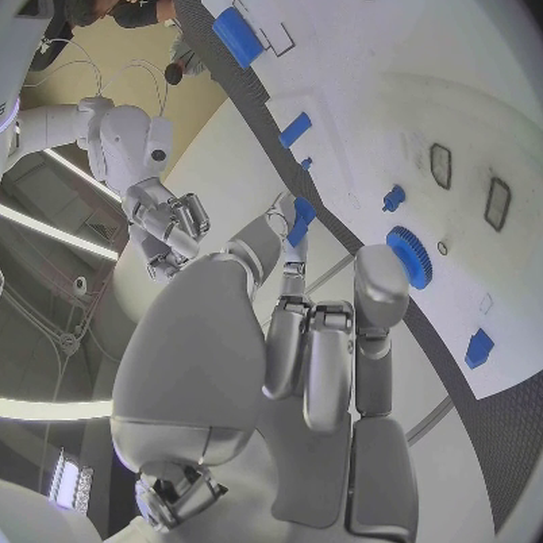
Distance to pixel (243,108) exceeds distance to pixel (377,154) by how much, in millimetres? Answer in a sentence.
It's 311 mm farther away.
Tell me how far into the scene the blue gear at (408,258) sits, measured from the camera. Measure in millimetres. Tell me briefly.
Roughly 156 mm.
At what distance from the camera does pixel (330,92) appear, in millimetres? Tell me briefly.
Roughly 131 mm from the viewpoint.
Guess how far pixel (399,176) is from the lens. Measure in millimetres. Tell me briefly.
About 119 mm from the camera.
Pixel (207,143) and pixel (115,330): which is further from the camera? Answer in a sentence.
The more distant is pixel (115,330).
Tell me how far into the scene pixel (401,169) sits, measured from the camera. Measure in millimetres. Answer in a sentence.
Pixel (401,169) sits about 111 mm away.
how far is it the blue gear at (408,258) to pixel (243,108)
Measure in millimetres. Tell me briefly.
roughly 506 mm
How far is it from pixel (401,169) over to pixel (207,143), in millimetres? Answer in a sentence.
I get 1330 mm.
